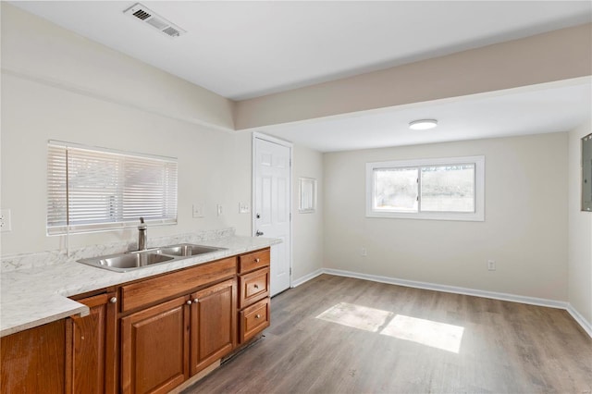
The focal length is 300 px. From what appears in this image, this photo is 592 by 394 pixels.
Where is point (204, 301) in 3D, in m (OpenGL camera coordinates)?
(-0.64, -0.73, -2.10)

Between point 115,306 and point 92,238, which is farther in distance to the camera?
point 92,238

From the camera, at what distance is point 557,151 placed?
12.1ft

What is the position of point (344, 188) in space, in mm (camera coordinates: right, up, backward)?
(848, 153, -5199)

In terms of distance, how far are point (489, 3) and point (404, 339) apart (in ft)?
8.77

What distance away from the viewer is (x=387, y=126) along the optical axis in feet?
11.4

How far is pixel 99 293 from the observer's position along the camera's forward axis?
1497mm

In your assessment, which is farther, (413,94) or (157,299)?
(413,94)

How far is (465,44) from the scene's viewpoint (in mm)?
1956

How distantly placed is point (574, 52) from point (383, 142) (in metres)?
2.72

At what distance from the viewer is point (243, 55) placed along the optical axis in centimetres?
213

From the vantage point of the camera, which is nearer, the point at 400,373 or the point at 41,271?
the point at 41,271

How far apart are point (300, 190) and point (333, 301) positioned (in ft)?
5.73

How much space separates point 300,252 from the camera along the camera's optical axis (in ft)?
15.4

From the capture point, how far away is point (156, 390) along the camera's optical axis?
1.77m

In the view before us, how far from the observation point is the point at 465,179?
169 inches

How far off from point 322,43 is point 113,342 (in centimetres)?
213

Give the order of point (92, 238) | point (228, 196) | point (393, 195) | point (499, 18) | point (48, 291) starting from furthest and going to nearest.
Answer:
1. point (393, 195)
2. point (228, 196)
3. point (92, 238)
4. point (499, 18)
5. point (48, 291)

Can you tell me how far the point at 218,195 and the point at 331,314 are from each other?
1.85 meters

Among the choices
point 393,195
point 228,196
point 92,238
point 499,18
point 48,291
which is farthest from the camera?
point 393,195

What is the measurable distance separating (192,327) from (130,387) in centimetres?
46

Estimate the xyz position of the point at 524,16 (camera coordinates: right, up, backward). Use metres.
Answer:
(1.26, 1.00, -1.64)

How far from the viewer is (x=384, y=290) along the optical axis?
4324mm
